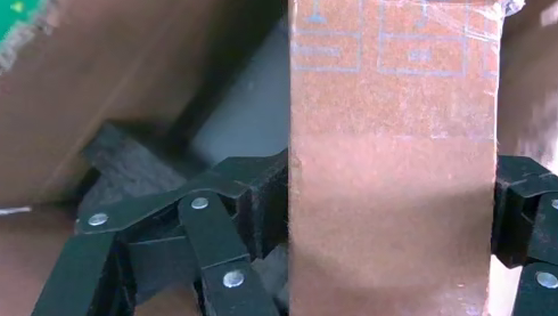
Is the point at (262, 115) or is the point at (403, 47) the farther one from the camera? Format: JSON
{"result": "point at (262, 115)"}

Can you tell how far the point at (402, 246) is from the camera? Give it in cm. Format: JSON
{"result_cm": 12.3}

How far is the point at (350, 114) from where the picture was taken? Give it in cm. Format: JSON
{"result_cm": 11.8}

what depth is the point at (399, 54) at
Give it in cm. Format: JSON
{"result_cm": 11.5}

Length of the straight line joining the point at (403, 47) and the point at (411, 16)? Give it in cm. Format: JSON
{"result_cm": 0.8}

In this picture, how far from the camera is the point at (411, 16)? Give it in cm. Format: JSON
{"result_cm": 11.3}

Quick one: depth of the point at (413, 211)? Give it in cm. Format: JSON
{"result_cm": 12.1}

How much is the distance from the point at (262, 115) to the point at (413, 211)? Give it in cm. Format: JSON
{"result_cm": 45.5}

